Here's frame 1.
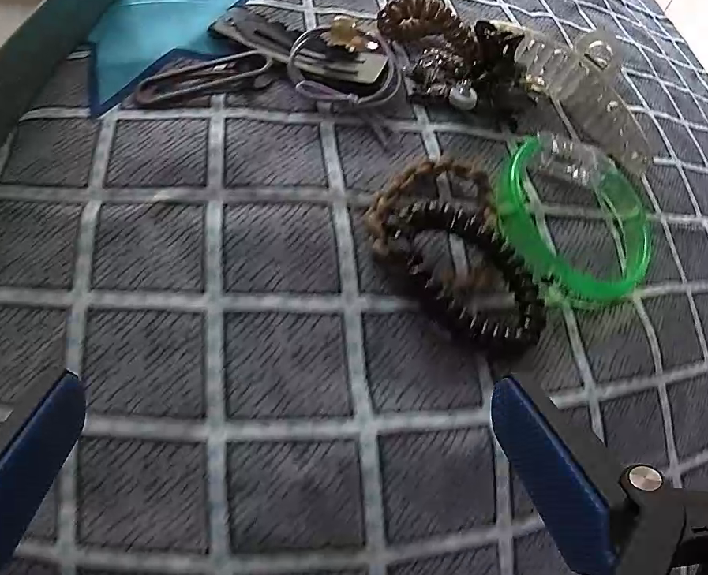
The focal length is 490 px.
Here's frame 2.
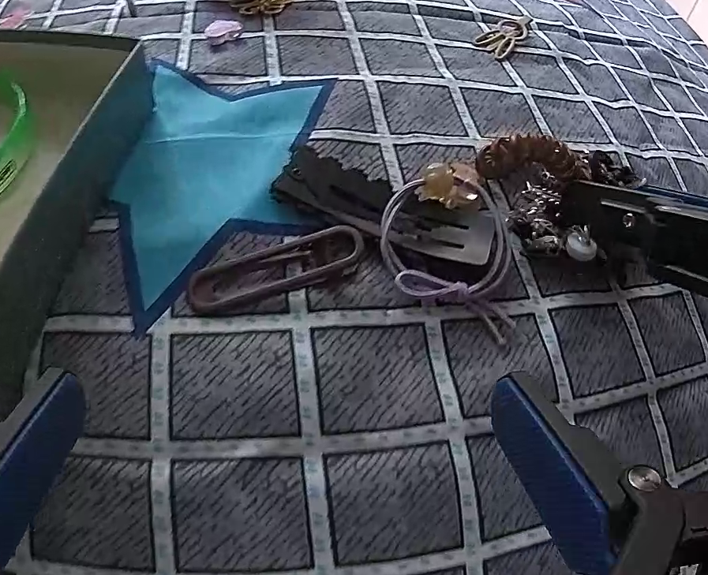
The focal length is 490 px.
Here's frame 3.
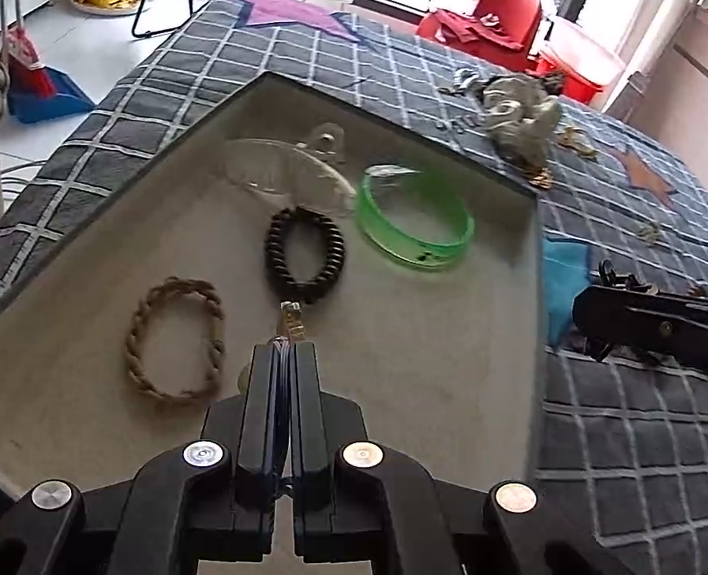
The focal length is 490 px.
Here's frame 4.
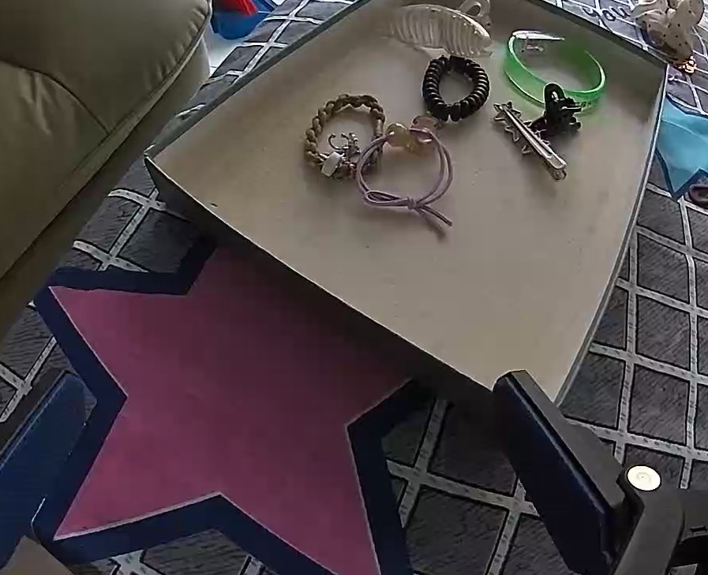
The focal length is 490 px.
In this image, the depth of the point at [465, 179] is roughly 25.1 centimetres.
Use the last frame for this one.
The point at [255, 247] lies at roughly 19.2 centimetres from the camera.
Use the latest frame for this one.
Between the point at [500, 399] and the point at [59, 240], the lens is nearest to the point at [500, 399].
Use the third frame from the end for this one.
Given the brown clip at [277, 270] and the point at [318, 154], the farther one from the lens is the point at [318, 154].
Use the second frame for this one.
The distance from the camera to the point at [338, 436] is 13.7 centimetres.
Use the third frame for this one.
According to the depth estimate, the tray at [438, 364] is 23.7 centimetres from the camera.
